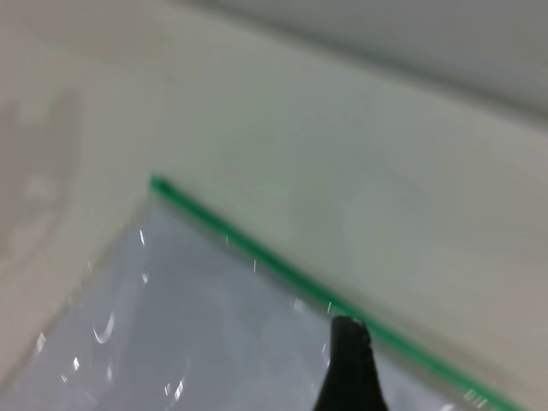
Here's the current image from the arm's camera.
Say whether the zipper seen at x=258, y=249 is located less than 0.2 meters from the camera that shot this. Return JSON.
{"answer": false}
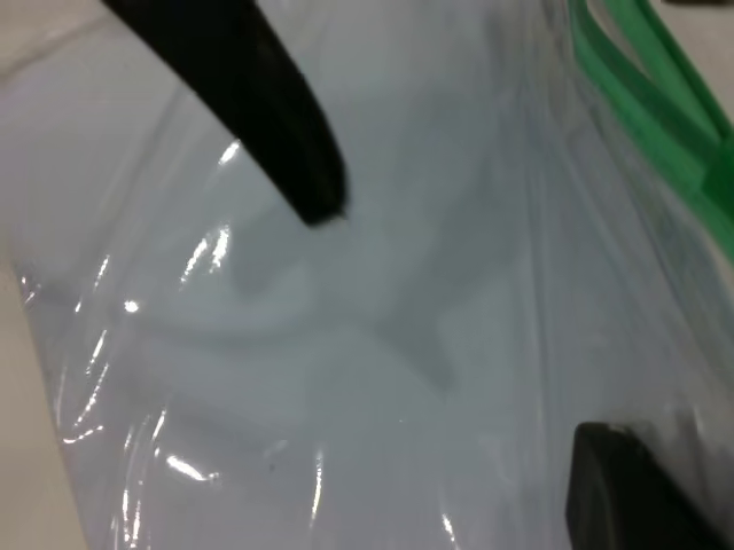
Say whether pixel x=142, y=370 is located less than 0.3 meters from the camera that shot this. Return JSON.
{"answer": true}
